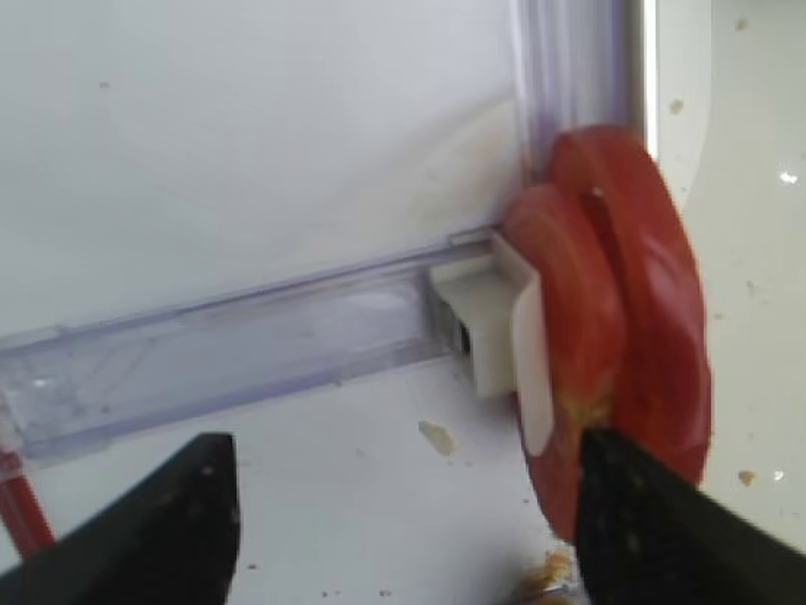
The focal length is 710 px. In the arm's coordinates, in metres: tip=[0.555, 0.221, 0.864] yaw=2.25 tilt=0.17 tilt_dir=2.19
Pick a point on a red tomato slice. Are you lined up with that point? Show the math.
Red tomato slice: at (546, 227)
Where the gripper would land: (352, 300)
Error right in the picture ~ 0.037 m
Error up in the picture ~ 0.032 m
Picture right, in the arm's axes = (cos(yaw), sin(yaw)) = (cos(2.25), sin(2.25)) = (-0.628, 0.778)
Picture up, in the arm's axes = (-sin(yaw), cos(yaw)) = (-0.778, -0.628)
Move = error right * picture right + error up * picture up = 0.037 * (-0.628, 0.778) + 0.032 * (-0.778, -0.628) = (-0.048, 0.009) m
New position = tip + move = (0.555, 0.221) + (-0.048, 0.009) = (0.507, 0.230) m
Distance to move = sqrt((-0.048)**2 + 0.009**2) = 0.049 m
Lined up (within 0.02 m)? 0.049 >= 0.02, so no
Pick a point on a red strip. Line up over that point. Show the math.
Red strip: at (18, 507)
Where the gripper would land: (352, 300)
Error right in the picture ~ -0.099 m
Error up in the picture ~ -0.059 m
Picture right, in the arm's axes = (cos(yaw), sin(yaw)) = (cos(2.25), sin(2.25)) = (-0.628, 0.778)
Picture up, in the arm's axes = (-sin(yaw), cos(yaw)) = (-0.778, -0.628)
Move = error right * picture right + error up * picture up = -0.099 * (-0.628, 0.778) + (-0.059) * (-0.778, -0.628) = (0.108, -0.040) m
New position = tip + move = (0.555, 0.221) + (0.108, -0.040) = (0.663, 0.181) m
Distance to move = sqrt(0.108**2 + (-0.040)**2) = 0.115 m
Lined up to begin with (within 0.02 m)? 0.115 >= 0.02, so no
